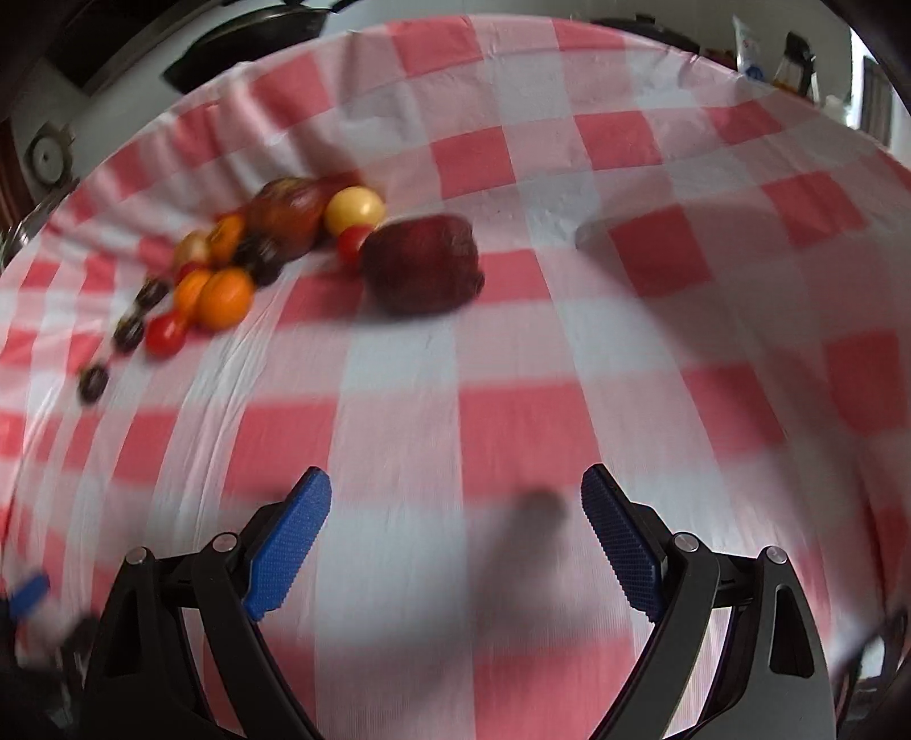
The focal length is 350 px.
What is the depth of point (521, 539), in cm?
11.5
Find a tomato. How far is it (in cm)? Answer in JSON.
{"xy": [349, 242], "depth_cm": 20.6}
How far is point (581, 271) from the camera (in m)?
0.207
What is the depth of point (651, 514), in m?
0.077
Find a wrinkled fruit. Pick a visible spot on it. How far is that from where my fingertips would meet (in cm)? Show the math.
Where the fingertips would meet: at (460, 472), depth ≈ 12.9 cm
Wrinkled fruit: at (419, 266), depth ≈ 15.8 cm
Ahead = object depth − fingertip depth = 15.8 − 12.9 = 2.9 cm
Right of the fingertips ≈ -1.9 cm
Down from the fingertips ≈ -8.8 cm
Straight-line distance = √(ahead² + right² + down²) = √(2.9² + (-1.9)² + (-8.8)²) = 9.5 cm
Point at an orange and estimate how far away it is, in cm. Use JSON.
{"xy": [226, 299], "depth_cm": 18.9}
